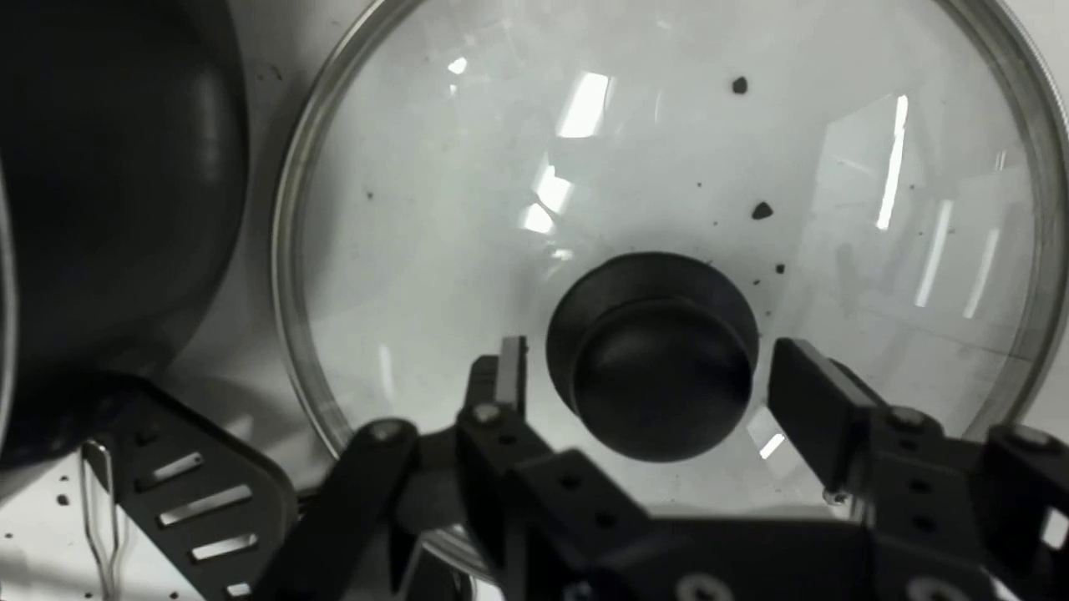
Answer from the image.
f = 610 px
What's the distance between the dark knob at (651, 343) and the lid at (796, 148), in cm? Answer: Roughly 7.8 cm
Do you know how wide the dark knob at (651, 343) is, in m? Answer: Roughly 0.062 m
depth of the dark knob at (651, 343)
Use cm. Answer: Roughly 16.4 cm
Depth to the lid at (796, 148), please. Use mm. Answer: Roughly 186 mm
